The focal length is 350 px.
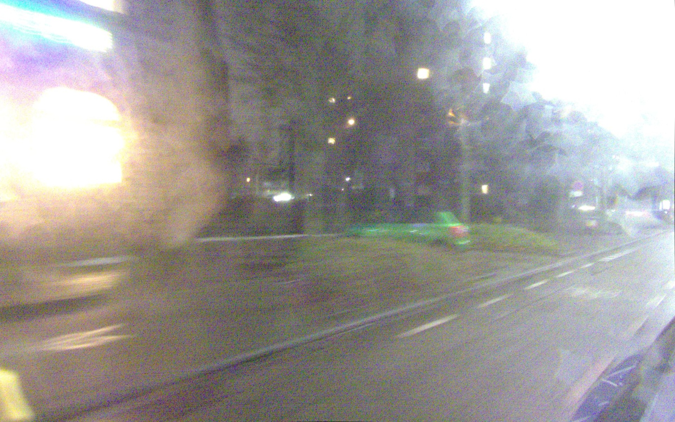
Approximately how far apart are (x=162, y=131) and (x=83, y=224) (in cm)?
287

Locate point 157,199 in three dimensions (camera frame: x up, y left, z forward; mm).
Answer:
(198, 4595, 9119)

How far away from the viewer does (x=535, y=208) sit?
33.4m

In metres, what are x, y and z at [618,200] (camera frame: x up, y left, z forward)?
(1.13, -51.10, 62.41)

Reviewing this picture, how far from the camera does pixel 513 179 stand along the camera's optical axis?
110ft

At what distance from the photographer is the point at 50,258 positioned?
6537 millimetres

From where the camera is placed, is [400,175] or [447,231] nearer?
[447,231]

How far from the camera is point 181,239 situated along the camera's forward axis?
37.1ft

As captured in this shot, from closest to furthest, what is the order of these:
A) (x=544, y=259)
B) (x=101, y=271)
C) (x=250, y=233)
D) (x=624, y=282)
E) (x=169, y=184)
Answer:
(x=101, y=271), (x=624, y=282), (x=169, y=184), (x=544, y=259), (x=250, y=233)

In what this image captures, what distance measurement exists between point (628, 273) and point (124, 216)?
1221 centimetres

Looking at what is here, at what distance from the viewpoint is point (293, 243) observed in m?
9.03

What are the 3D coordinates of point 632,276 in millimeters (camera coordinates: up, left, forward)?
(-1486, -6612, 7696)

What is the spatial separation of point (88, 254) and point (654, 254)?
16150mm

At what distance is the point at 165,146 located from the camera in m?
9.23

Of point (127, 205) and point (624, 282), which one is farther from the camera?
point (127, 205)

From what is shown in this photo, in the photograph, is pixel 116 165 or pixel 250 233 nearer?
pixel 116 165

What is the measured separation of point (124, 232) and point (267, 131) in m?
9.39

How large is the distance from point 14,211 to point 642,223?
37756mm

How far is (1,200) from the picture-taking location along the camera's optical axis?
6.61 meters

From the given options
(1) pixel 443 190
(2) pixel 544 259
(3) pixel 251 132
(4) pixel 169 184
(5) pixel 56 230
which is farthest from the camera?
(1) pixel 443 190

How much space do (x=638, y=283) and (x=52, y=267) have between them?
1103 centimetres

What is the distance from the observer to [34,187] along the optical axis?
297 inches

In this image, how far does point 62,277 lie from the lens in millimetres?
5534
